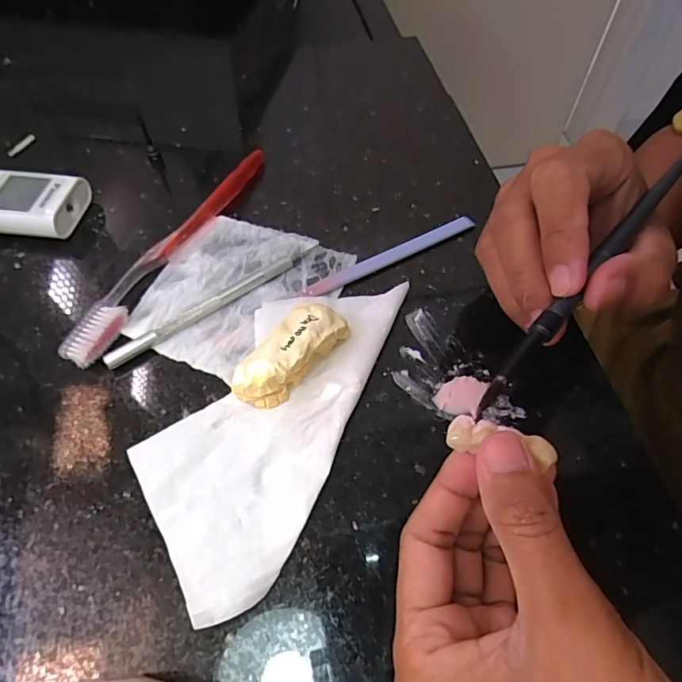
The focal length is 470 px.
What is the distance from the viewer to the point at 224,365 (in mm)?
246

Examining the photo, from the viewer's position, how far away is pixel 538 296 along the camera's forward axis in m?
0.182

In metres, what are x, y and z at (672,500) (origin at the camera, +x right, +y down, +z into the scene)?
(0.254, 0.122, 0.358)

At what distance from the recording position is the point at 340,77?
0.401m

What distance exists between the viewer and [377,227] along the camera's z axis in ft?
0.996

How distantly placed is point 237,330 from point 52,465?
0.109 m

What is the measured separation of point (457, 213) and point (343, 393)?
15.5cm

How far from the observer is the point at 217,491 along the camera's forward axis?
0.210m

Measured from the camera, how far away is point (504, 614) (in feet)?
0.531

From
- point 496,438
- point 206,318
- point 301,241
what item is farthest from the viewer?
point 301,241

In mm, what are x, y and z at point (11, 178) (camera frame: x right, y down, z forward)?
(-216, -107, 307)

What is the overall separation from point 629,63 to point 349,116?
4.398 feet

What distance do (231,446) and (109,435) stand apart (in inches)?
2.45

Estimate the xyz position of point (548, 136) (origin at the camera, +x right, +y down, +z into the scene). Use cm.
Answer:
(67.0, -66.2, 151.2)

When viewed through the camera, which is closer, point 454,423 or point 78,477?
point 454,423

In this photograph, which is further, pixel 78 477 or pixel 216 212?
pixel 216 212

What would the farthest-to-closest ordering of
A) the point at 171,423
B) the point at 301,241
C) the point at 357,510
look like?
the point at 301,241
the point at 171,423
the point at 357,510

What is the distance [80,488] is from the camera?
0.702ft

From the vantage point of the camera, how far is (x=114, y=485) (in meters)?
0.215

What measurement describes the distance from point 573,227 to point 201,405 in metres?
0.184

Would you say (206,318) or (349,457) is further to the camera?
(206,318)

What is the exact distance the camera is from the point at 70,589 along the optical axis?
191 mm

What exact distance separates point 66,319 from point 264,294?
11.3 cm
